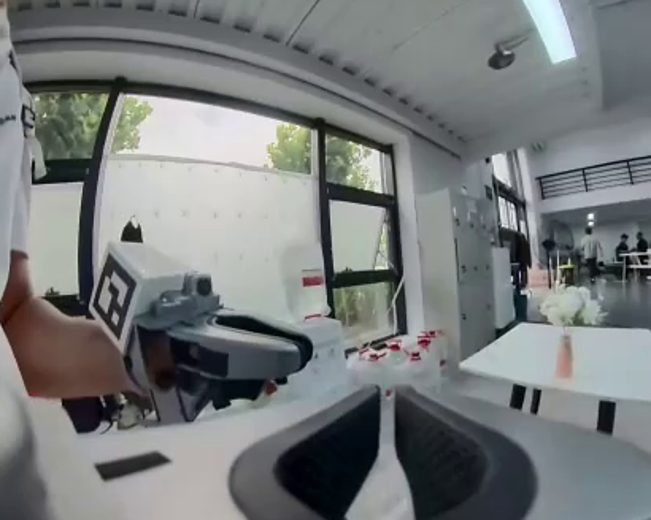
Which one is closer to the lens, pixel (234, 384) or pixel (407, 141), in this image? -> pixel (234, 384)
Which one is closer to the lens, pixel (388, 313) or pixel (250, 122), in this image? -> pixel (250, 122)
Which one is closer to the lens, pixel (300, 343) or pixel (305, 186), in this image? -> pixel (300, 343)
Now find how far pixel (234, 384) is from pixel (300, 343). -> around 7 cm
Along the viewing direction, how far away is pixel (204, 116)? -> around 174 cm
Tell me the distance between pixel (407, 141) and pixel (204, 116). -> around 198 cm
